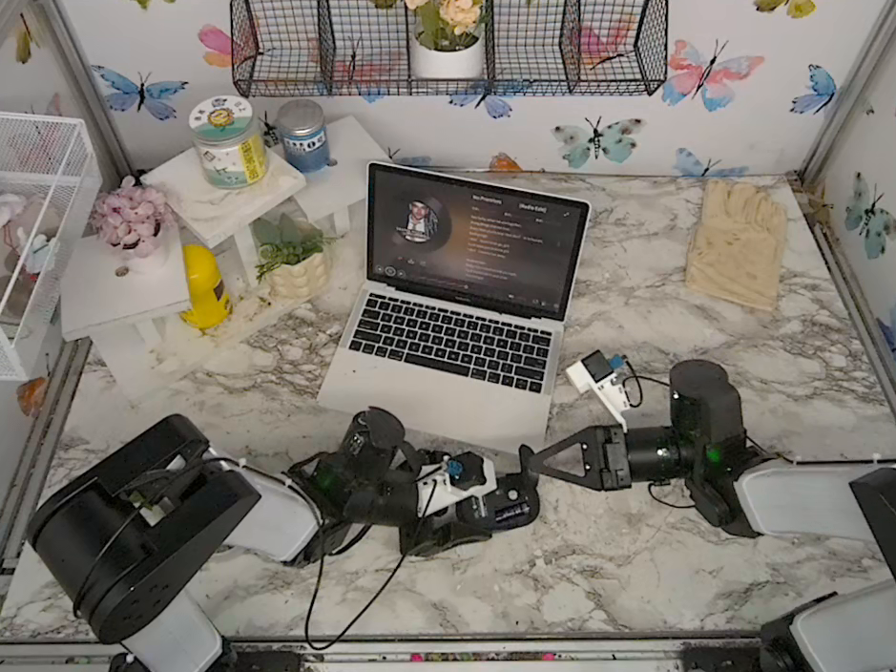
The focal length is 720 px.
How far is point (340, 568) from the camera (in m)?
0.837
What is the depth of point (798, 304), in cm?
107.1
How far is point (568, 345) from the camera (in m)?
1.025
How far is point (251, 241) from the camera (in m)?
1.005
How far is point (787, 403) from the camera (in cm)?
97.2
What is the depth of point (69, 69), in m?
1.062
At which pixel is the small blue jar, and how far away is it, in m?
(302, 121), 0.985 m
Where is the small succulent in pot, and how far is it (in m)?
(294, 266), 0.987 m
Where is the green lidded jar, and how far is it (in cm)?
(234, 141), 84.7 cm
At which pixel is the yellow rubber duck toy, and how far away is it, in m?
(205, 310), 0.982 m
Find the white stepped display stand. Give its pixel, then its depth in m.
(101, 295), 1.025 m
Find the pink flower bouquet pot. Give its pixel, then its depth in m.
(132, 217), 0.826 m
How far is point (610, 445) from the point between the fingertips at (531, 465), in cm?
9.5
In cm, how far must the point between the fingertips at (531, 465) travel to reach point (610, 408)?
10.7
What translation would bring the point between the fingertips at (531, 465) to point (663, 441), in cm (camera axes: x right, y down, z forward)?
13.4, -3.6, -3.4
